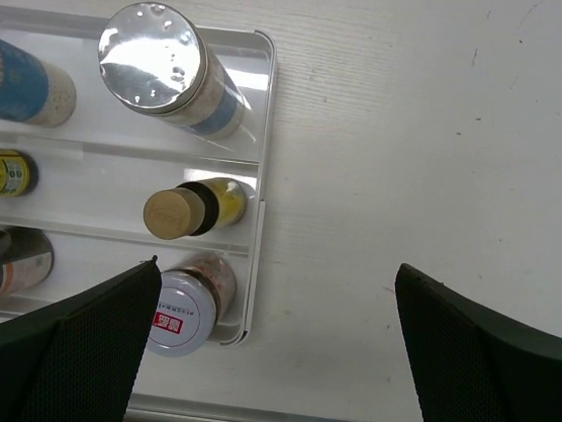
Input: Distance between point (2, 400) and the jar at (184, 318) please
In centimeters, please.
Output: 21.9
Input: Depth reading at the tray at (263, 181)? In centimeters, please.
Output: 35.5
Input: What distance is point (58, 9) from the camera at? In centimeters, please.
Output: 37.1
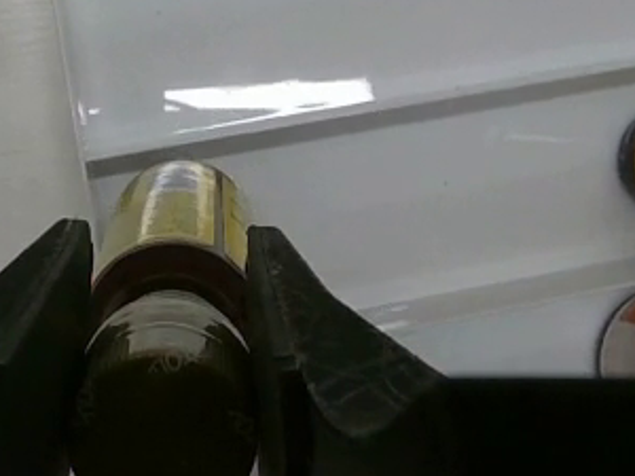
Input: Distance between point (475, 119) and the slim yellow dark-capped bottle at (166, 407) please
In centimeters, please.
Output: 24.9
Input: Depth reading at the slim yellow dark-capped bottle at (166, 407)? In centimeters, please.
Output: 11.5
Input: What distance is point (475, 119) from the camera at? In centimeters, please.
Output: 33.9
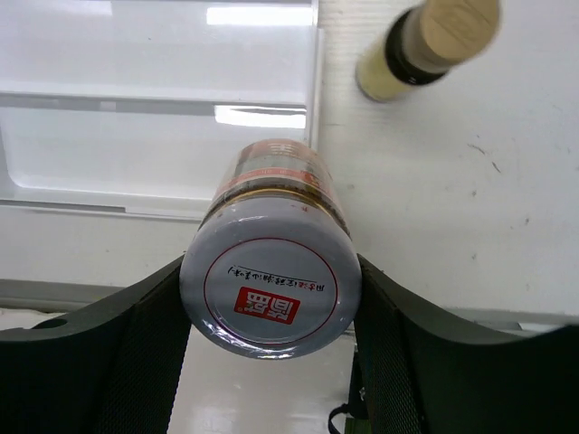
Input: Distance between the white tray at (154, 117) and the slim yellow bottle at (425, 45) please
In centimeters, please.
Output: 22.1
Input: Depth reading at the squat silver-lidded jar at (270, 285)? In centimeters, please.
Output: 11.6
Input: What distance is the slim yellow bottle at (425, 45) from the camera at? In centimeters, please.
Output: 13.1
